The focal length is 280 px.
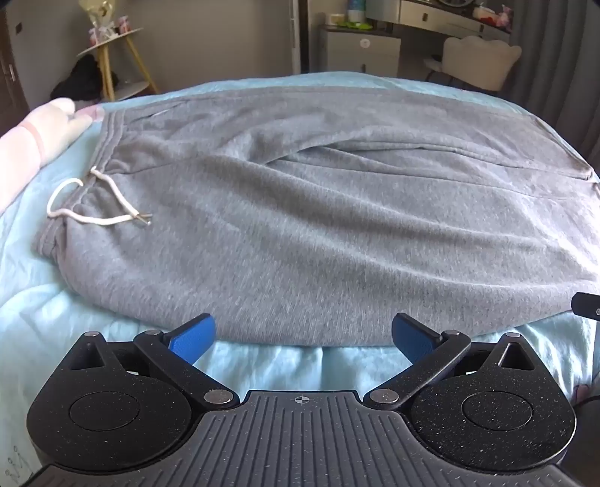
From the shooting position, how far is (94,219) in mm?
247

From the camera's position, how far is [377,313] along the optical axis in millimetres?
191

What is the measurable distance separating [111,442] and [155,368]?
3.4cm

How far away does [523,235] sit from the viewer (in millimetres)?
245

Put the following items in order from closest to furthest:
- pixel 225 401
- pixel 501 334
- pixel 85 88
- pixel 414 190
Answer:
pixel 225 401 → pixel 501 334 → pixel 414 190 → pixel 85 88

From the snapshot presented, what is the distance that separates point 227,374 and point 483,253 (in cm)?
24.6

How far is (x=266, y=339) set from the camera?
0.606 ft

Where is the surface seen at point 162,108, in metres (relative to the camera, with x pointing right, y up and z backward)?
(-0.244, 0.246, -0.406)

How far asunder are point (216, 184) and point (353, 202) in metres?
0.140

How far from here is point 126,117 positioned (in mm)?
383

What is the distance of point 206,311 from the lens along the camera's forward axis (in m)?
0.193

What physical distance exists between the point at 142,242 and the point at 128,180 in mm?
119

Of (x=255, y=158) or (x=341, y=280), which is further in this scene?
(x=255, y=158)

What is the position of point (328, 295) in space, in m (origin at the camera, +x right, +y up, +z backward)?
(0.019, -0.034, -0.204)

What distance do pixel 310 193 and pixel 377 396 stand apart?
22.2cm

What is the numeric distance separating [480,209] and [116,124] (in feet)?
1.825

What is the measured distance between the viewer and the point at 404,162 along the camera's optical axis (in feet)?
1.022

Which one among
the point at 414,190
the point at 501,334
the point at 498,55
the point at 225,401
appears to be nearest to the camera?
the point at 225,401

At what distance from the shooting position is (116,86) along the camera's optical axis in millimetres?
1377

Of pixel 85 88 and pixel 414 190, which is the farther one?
pixel 85 88

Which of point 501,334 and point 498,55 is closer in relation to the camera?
point 501,334

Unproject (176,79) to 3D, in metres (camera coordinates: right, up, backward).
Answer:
(-0.857, 1.153, -1.533)

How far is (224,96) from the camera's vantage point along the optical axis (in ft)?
1.419
